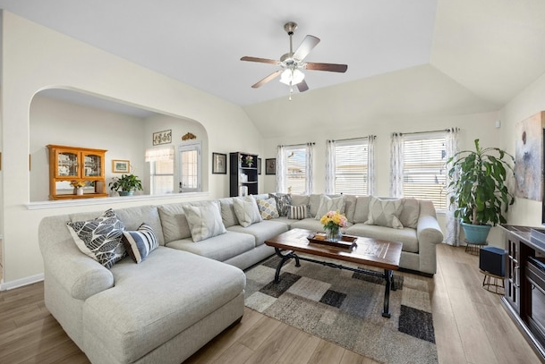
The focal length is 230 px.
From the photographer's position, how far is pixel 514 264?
2.06 m

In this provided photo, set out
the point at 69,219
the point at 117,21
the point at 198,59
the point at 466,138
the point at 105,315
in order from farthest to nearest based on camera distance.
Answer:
the point at 466,138
the point at 198,59
the point at 117,21
the point at 69,219
the point at 105,315

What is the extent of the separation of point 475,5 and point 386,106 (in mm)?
2497

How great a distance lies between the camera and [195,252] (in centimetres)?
247

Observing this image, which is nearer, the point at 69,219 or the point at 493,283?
the point at 69,219

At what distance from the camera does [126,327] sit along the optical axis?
122 cm

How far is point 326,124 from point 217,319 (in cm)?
474

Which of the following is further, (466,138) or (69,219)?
(466,138)

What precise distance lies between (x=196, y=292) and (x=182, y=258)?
64 cm

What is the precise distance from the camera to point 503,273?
7.96 feet

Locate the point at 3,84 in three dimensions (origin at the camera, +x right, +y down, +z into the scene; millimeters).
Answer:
(-2911, -1055, 2466)

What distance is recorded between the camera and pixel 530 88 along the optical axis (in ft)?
9.37

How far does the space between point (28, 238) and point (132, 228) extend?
1.52 metres

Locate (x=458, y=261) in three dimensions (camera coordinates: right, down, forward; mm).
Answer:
(2754, 1178, 3430)

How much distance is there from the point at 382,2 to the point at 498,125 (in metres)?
3.31

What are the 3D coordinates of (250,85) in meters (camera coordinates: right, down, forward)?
(-0.44, -1.88, 4.47)

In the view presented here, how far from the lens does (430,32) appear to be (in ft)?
8.90

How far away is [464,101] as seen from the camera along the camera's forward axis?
3989 millimetres

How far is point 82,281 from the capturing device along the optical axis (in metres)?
1.46

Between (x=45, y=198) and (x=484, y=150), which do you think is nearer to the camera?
(x=484, y=150)

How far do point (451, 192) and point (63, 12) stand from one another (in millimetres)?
6223

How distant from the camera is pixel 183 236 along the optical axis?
2.84m

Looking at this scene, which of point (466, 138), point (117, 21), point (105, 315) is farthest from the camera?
point (466, 138)
